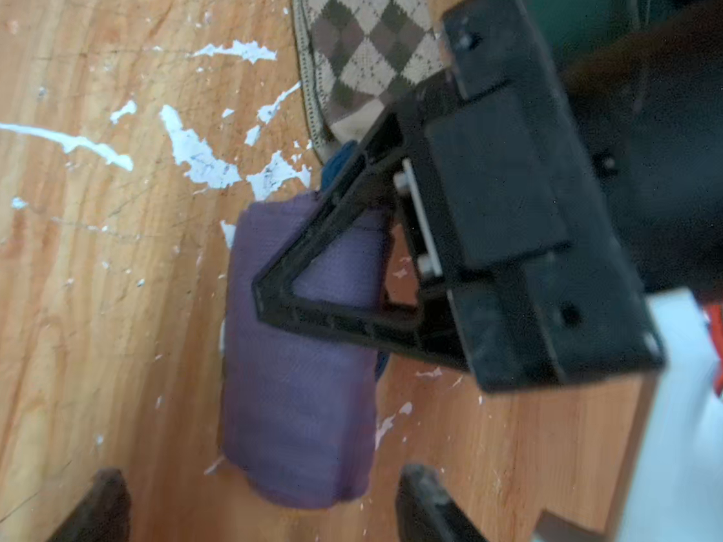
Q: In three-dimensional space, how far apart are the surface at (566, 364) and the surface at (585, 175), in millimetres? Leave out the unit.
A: 27
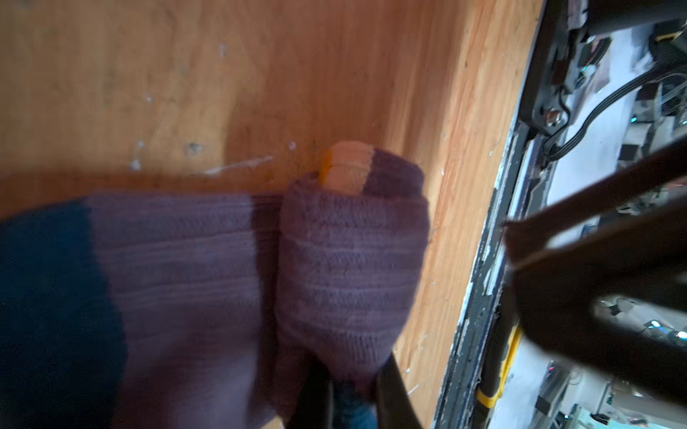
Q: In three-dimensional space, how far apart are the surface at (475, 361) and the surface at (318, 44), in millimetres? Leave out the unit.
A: 299
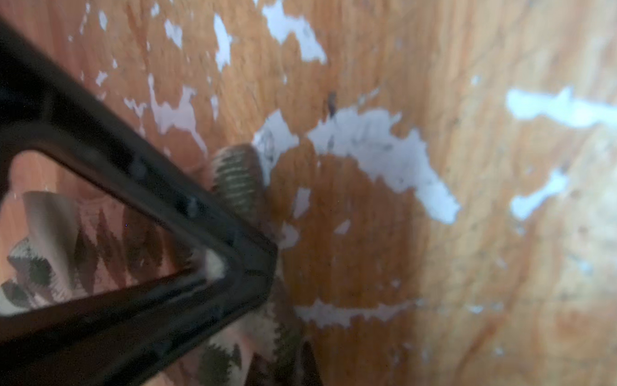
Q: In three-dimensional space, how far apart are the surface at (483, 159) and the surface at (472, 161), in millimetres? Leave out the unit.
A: 2
